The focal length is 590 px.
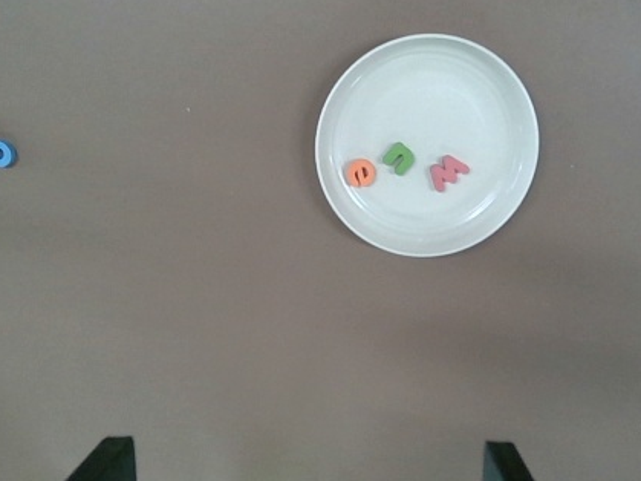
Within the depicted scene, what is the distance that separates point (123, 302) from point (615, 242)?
494mm

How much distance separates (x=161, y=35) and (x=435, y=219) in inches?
11.77

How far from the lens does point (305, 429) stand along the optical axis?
2.111 ft

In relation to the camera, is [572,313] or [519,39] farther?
[572,313]

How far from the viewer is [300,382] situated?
626 millimetres

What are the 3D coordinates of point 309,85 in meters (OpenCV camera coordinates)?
(-0.009, -0.140, 0.535)

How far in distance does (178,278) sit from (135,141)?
13.9 cm

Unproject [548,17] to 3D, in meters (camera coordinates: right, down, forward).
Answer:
(0.199, -0.194, 0.501)

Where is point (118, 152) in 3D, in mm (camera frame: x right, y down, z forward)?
(-189, -83, 568)

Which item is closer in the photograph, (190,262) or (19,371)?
(190,262)

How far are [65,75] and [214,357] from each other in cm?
30.8

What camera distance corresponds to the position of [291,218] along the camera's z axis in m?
0.574

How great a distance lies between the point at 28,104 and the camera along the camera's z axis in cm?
56.0

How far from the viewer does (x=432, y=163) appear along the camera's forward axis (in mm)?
543

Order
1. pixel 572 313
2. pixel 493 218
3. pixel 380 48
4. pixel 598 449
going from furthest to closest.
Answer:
pixel 598 449 > pixel 572 313 > pixel 493 218 > pixel 380 48

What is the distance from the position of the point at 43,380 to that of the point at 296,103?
403 mm

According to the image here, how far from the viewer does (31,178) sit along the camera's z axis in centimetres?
58.2

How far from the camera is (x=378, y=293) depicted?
1.935 ft

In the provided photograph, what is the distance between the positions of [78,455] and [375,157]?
1.544 feet

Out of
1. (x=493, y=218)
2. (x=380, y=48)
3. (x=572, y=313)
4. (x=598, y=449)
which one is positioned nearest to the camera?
(x=380, y=48)

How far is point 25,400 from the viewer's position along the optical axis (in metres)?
0.659

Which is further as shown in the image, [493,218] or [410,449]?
[410,449]

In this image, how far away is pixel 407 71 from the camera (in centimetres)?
51.8
